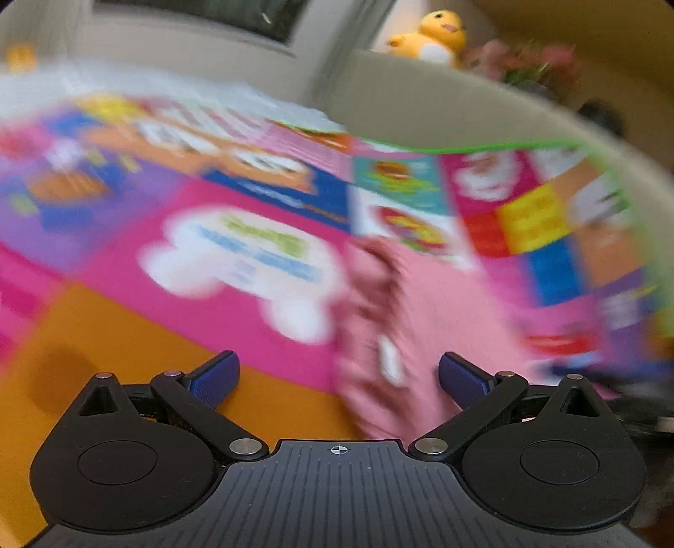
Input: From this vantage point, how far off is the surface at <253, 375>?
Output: Roughly 15.6 centimetres.
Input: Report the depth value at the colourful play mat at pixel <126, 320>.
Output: Roughly 13.6 centimetres.
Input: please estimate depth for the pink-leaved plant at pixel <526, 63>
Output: Roughly 57.1 centimetres.
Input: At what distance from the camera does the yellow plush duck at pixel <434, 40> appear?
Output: Roughly 91.5 centimetres.
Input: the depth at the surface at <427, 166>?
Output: Roughly 61.7 centimetres.
